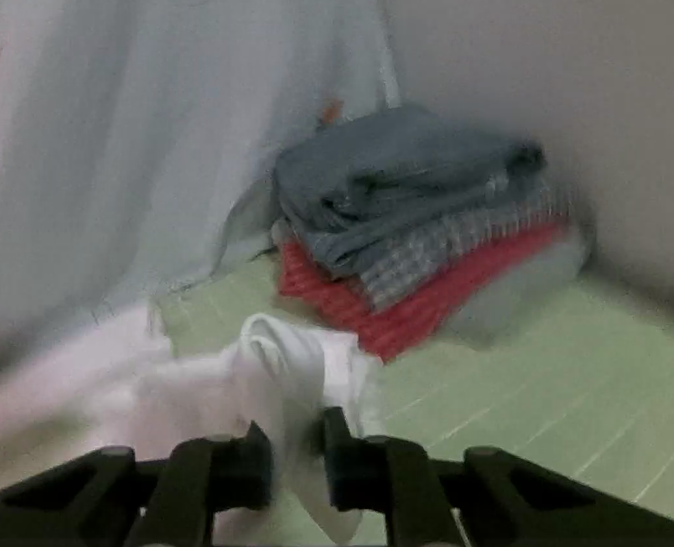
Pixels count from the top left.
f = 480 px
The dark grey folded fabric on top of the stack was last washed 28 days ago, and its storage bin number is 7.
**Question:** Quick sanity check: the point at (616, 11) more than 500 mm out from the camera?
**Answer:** no

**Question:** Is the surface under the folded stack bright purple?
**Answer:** No, the surface under the stack is pale green.

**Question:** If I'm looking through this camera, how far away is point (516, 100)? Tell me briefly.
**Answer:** Estimated at 503 mm.

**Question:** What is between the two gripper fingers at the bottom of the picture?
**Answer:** It is a piece of white cloth.

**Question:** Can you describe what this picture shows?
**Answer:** A black two-fingered gripper is at a white piece of cloth on a pale green surface, with a stack of folded fabric behind it and a light curtain-like cloth hanging at the left.

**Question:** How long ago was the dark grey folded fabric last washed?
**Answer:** It was last washed 28 days ago.

